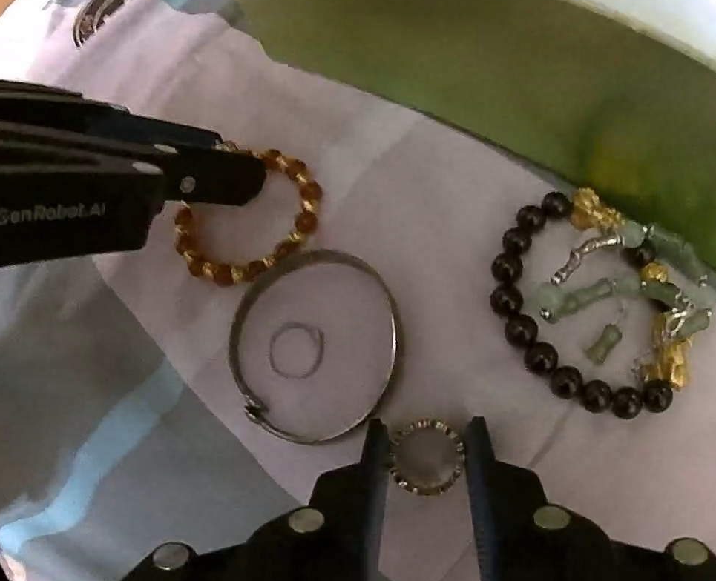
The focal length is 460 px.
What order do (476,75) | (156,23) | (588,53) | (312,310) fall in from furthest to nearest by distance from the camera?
(156,23) > (312,310) > (476,75) > (588,53)

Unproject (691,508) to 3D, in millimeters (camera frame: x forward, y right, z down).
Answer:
(97, 97, 65)

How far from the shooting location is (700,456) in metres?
0.102

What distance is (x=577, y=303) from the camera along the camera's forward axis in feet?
0.415

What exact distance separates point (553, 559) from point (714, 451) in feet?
0.277

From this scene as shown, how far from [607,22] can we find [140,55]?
10.03 inches

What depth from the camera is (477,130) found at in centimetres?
15.1

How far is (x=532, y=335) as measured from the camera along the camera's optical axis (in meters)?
0.124

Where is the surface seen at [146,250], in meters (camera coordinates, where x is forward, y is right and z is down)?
(0.174, -0.088, -0.017)

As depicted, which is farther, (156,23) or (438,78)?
(156,23)

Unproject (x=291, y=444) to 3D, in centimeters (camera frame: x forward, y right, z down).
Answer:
(13.5, -2.2, 4.7)

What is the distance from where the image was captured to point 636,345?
0.389 feet

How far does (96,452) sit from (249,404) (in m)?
0.075

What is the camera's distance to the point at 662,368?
0.364 feet

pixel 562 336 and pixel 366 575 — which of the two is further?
pixel 562 336

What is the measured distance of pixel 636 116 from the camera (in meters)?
0.095

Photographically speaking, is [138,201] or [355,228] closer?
[138,201]

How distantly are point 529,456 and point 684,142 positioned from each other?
96 millimetres

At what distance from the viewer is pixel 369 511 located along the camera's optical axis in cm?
8.1

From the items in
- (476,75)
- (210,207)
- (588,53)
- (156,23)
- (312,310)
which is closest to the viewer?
(588,53)

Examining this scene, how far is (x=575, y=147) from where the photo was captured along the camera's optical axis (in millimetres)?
124

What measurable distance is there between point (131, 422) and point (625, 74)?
7.43 inches

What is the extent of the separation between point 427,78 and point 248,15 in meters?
0.092
